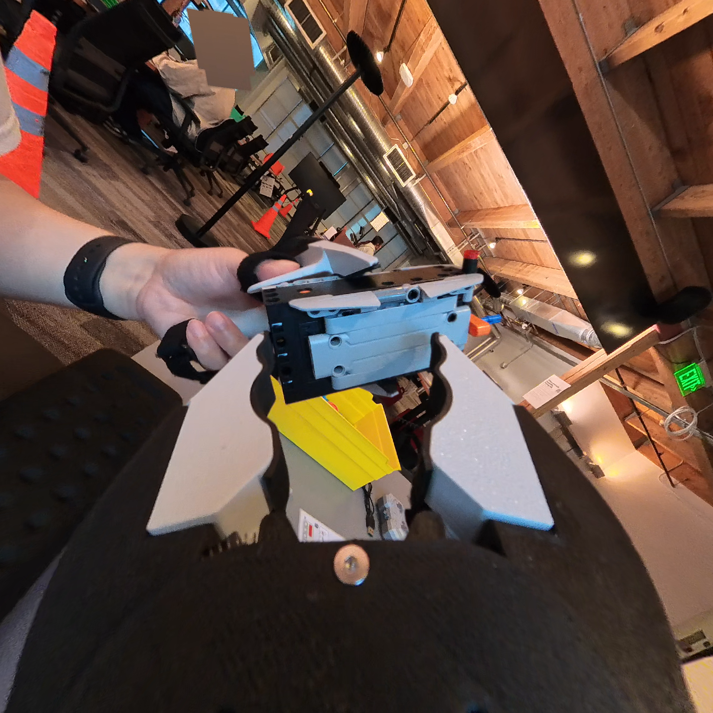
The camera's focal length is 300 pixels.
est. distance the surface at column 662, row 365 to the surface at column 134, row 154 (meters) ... 5.83
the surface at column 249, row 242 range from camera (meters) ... 4.00
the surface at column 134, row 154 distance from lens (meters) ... 2.71
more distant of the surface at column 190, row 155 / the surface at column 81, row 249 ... surface at column 190, row 155
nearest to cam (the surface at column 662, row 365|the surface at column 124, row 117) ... surface at column 124, row 117
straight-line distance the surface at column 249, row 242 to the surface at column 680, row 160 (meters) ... 4.34
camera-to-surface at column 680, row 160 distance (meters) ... 2.40
